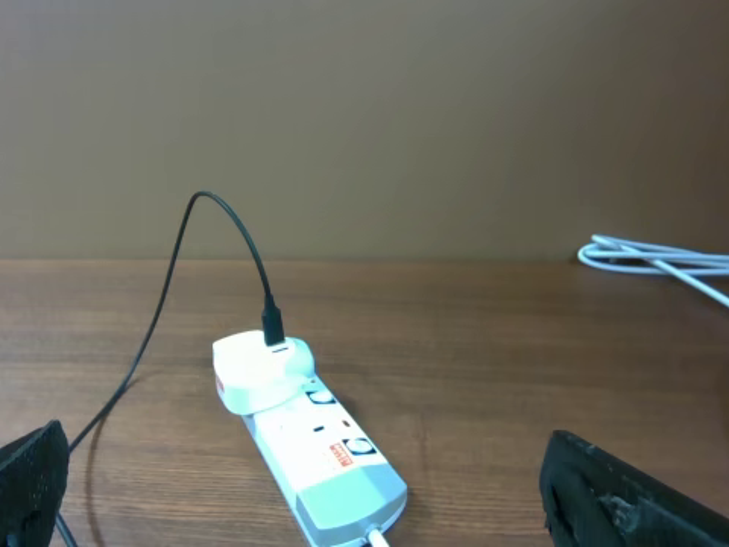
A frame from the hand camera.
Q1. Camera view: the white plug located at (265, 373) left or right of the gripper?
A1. left

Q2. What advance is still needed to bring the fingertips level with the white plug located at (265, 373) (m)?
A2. 0.208

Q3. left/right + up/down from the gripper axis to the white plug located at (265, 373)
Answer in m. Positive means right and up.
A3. [-0.029, -0.133]

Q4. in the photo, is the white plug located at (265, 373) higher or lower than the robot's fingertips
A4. higher

